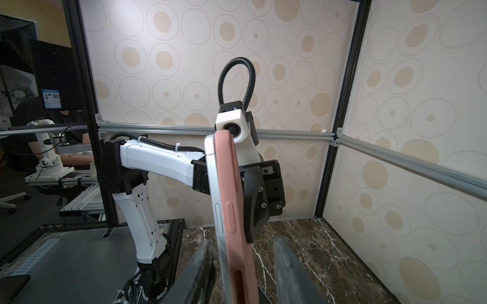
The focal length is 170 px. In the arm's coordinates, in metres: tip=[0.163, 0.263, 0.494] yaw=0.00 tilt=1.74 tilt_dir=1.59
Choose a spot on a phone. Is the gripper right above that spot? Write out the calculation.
Phone: pixel (217, 210)
Spot straight below the gripper: (239, 267)
Error right in the image: about -0.017 m
Error up in the image: about 0.020 m
Image right, in the arm's axes = (cos(yaw), sin(yaw)) = (cos(0.00), sin(0.00)) = (1.000, 0.000)
Image up, in the arm's axes = (-sin(yaw), cos(yaw)) = (0.000, 1.000)
Move = error right * image right + error up * image up = -0.017 * (1.000, 0.000) + 0.020 * (0.000, 1.000) = (-0.017, 0.020) m
New position = tip + move = (0.163, 0.263) + (-0.017, 0.020) = (0.146, 0.283) m
Length of the move = sqrt((-0.017)^2 + 0.020^2) = 0.026 m
Lined up (within 0.02 m)? 0.026 >= 0.02, so no
